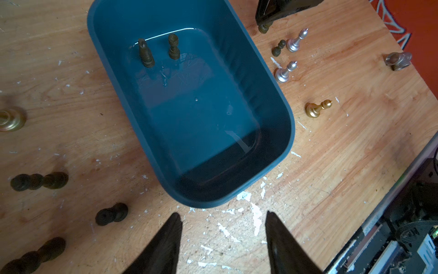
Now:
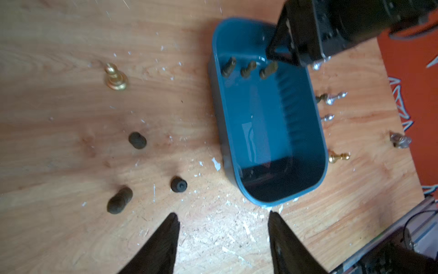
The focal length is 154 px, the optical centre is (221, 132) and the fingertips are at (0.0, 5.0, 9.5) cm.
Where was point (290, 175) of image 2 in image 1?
[261, 151]
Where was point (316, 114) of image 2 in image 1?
[263, 67]
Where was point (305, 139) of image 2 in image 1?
[265, 102]
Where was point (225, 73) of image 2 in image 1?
[147, 62]
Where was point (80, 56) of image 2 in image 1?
out of view
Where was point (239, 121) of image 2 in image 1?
[179, 111]
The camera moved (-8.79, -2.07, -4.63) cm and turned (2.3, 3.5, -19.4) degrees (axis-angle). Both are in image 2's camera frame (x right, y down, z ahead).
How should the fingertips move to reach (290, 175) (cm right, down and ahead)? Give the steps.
Same point in image 1: (261, 151)
Lens distortion: small
Without the rotation = (261, 151) rotated by (-2.3, -3.5, 19.4) degrees = (242, 168)
Parallax in x = 242 − 290 = -48 px
Pixels from centre = 242 − 221 = 21 px
Depth = (focal length × move right − pixels from centre × move ahead) ÷ parallax = (154 × (-8.79) − 21 × (-4.63)) ÷ (-48) = (-1353.66 − (-97.23)) ÷ (-48) = -1256.43 ÷ (-48) = 26.2 cm
Right of the camera ≈ 11.9 cm
Down from the camera ≈ 6.8 cm
From the fingertips = (right, down, depth) − fingertips = (11.9, 6.8, 26.2) − (0.0, 5.0, 9.5) = (11.9, 1.8, 16.7) cm
Between the fingers? no
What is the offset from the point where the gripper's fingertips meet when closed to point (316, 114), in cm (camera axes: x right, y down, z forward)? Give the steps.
Same point in image 1: (263, 67)
Lens distortion: small
Without the rotation = (263, 67) rotated by (-2.3, -3.5, 19.4) degrees = (270, 91)
Parallax in x = 270 − 316 = -46 px
Pixels from centre = 270 − 221 = 49 px
Depth = (focal length × move right − pixels from centre × move ahead) ÷ parallax = (154 × (-8.79) − 49 × (-4.63)) ÷ (-46) = (-1353.66 − (-226.87)) ÷ (-46) = -1126.79 ÷ (-46) = 24.5 cm
Right of the camera = (x − centre x) × depth ÷ focal length = (316 − 221) × 24.5 ÷ 154 = 15.1 cm
Down from the camera = (y − centre y) × depth ÷ focal length = (114 − 132) × 24.5 ÷ 154 = -2.9 cm
From the fingertips = (right, down, depth) − fingertips = (15.1, -2.9, 24.5) − (0.0, 5.0, 9.5) = (15.1, -7.9, 15.0) cm
Between the fingers? no
